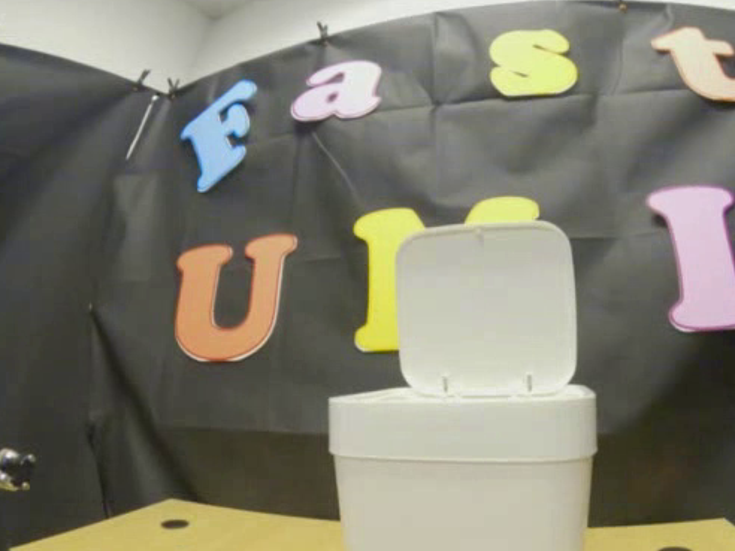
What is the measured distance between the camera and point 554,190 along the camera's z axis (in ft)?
2.77

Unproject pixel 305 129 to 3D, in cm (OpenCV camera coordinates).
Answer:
(-15.9, -41.5, 112.1)

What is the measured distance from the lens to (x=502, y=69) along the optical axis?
0.98 metres

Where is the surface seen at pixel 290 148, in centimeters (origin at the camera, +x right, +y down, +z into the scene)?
(-19.1, -35.6, 111.5)

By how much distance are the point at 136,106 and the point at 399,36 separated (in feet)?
2.60

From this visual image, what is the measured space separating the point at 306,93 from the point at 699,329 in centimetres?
107.8

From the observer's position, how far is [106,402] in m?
1.03

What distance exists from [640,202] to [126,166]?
4.207ft

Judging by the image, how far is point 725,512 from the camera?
0.54m

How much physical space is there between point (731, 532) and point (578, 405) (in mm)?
584

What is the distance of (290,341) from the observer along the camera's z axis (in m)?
0.94

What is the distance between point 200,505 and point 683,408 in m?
1.00

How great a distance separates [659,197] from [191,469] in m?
1.15

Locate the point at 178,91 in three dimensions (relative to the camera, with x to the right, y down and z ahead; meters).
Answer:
(-0.615, -0.705, 1.346)

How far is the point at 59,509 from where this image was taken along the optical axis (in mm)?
840

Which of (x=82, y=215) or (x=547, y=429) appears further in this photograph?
(x=82, y=215)

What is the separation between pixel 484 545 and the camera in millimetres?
272

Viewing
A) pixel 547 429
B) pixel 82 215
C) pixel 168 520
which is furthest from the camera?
pixel 82 215

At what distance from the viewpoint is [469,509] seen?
0.926ft

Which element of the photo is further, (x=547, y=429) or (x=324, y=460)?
(x=324, y=460)

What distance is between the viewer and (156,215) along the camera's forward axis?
1.15 metres

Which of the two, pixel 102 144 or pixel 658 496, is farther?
pixel 102 144

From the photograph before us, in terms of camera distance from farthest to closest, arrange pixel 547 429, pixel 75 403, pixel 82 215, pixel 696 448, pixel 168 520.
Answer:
pixel 82 215 > pixel 75 403 > pixel 168 520 > pixel 696 448 > pixel 547 429
